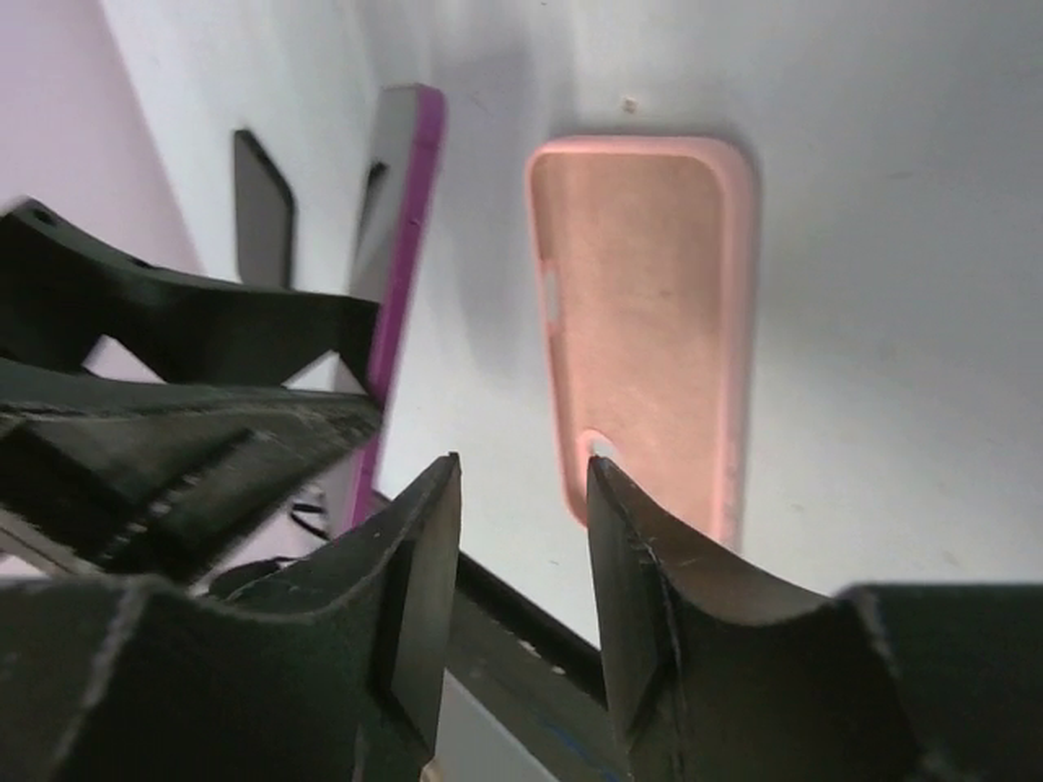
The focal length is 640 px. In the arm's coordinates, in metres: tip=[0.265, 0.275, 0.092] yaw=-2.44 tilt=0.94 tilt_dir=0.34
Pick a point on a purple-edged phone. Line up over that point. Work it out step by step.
Purple-edged phone: at (411, 113)
Spot straight below the gripper: (716, 366)
Error right in the image ≈ -0.069 m
Error up in the image ≈ 0.066 m
Image right, in the arm's axes = (cos(yaw), sin(yaw)) = (cos(-2.44), sin(-2.44)) = (-0.764, -0.645)
Image up, in the arm's axes = (-sin(yaw), cos(yaw)) = (0.645, -0.764)
Move = error right · image right + error up · image up = -0.069 · (-0.764, -0.645) + 0.066 · (0.645, -0.764) = (0.095, -0.006) m
New position = tip + move = (0.265, 0.275) + (0.095, -0.006) = (0.360, 0.269) m
Distance to move = √(0.095² + (-0.006)²) = 0.095 m
Lined up before moving (within 0.02 m)? 0.095 ≥ 0.02, so no
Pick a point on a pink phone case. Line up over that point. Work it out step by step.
Pink phone case: at (642, 220)
Spot straight below the gripper: (716, 366)
Error right in the image ≈ -0.032 m
Error up in the image ≈ 0.035 m
Image right, in the arm's axes = (cos(yaw), sin(yaw)) = (cos(-2.44), sin(-2.44)) = (-0.764, -0.645)
Image up, in the arm's axes = (-sin(yaw), cos(yaw)) = (0.645, -0.764)
Move = error right · image right + error up · image up = -0.032 · (-0.764, -0.645) + 0.035 · (0.645, -0.764) = (0.047, -0.006) m
New position = tip + move = (0.265, 0.275) + (0.047, -0.006) = (0.312, 0.269) m
Distance to move = √(0.047² + (-0.006)²) = 0.047 m
Lined up before moving (within 0.02 m)? 0.047 ≥ 0.02, so no
